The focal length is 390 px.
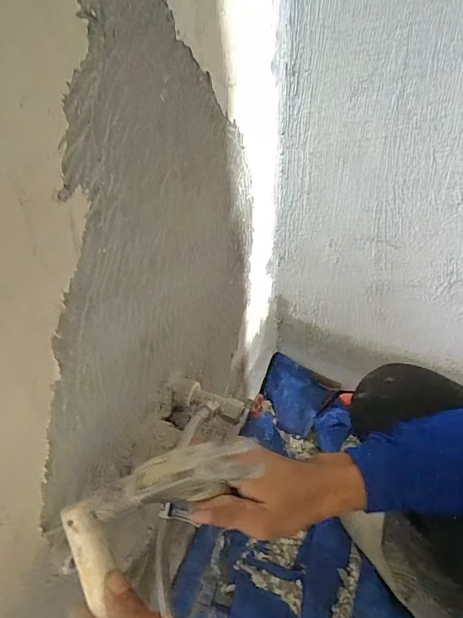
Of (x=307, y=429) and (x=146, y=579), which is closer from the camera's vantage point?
(x=146, y=579)

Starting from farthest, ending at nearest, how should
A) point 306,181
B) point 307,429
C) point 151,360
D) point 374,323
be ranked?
point 307,429 → point 374,323 → point 306,181 → point 151,360

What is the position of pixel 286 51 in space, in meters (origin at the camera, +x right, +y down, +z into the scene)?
(0.075, -0.353, 0.530)

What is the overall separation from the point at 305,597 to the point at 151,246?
2.230ft

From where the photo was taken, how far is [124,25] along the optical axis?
28.3 cm

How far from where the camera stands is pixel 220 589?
683 mm

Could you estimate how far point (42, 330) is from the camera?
0.928 feet

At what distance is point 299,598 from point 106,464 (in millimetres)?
505

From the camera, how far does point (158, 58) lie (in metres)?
0.32

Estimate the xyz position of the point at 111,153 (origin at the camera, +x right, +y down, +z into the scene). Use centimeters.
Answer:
(-9.3, -12.1, 30.1)

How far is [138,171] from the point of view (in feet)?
1.08

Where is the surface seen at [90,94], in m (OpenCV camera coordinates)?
(-0.099, -0.149, 0.269)

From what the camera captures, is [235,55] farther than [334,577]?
No

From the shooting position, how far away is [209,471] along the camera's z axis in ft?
0.90

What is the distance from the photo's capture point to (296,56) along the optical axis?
54.0 centimetres

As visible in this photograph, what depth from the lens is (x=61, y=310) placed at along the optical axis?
29.2cm

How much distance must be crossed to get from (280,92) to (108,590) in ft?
2.03

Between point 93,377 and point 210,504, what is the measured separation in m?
0.15

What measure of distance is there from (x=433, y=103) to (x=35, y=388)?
0.57 metres

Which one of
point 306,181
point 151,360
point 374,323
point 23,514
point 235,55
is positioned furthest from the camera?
point 374,323

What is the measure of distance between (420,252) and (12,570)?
0.67m

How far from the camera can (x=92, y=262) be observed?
310 millimetres

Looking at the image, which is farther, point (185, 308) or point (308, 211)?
point (308, 211)
